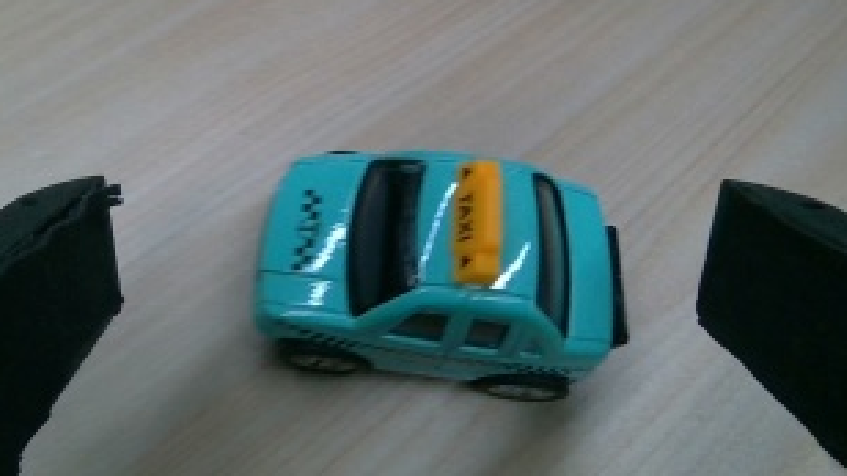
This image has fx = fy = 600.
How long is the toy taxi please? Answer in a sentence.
The true length of the toy taxi, not its pixel size, is 6.7 centimeters.
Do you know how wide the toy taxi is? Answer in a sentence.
The toy taxi is approximately 4.2 centimeters in width.
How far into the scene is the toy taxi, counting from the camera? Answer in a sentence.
The scene depth at the toy taxi is 10.0 centimeters.
